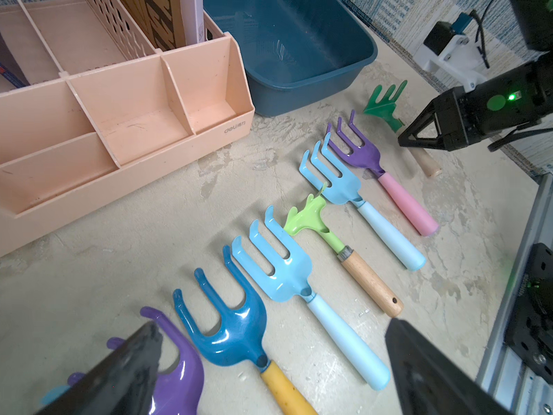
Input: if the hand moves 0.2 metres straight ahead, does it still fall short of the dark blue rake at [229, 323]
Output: no
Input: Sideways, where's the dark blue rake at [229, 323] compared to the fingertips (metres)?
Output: left by 0.047 metres
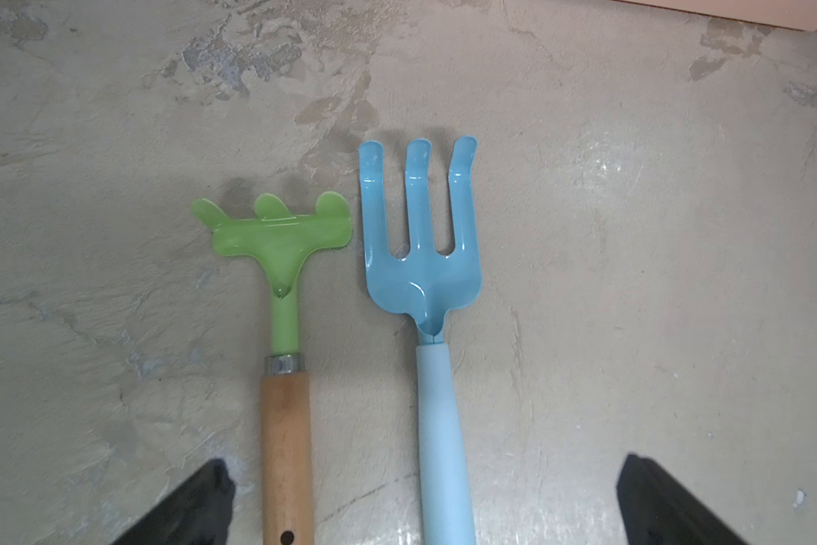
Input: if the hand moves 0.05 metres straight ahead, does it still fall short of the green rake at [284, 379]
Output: yes
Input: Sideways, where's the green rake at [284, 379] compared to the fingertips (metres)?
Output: left by 0.069 metres
